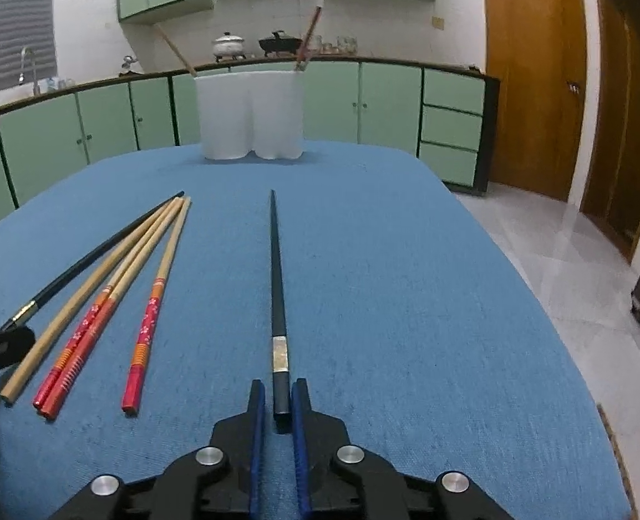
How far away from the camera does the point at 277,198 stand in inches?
12.23

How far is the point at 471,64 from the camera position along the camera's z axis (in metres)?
2.043

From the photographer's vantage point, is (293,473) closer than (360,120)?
Yes

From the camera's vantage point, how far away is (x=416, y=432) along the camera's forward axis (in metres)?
0.111

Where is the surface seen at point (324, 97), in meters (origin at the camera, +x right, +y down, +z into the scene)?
(0.050, -1.009, 1.947)

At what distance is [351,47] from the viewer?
72.73 inches

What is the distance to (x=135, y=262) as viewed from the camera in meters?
0.196

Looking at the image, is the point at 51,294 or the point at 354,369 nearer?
the point at 354,369

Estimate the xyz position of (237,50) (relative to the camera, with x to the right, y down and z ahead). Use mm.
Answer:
(-537, -1544, 2084)

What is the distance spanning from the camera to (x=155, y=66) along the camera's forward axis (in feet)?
8.166

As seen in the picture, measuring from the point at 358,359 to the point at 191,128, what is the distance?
8.136 feet

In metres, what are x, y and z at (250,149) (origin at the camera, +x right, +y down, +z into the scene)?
(-0.096, -0.162, 0.469)

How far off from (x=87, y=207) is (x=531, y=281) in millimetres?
1417

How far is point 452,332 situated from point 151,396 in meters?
0.143

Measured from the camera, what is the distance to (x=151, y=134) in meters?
1.976

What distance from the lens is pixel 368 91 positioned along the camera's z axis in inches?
73.51

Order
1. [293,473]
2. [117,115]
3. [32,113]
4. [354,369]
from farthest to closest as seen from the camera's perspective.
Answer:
[117,115] > [32,113] > [354,369] > [293,473]

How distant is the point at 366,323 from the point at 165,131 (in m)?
2.440

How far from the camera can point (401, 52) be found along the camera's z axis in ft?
7.011

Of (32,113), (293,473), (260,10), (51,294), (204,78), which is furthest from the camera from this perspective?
(260,10)

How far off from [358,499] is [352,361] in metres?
0.080

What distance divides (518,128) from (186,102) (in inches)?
97.21

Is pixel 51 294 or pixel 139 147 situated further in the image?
pixel 139 147
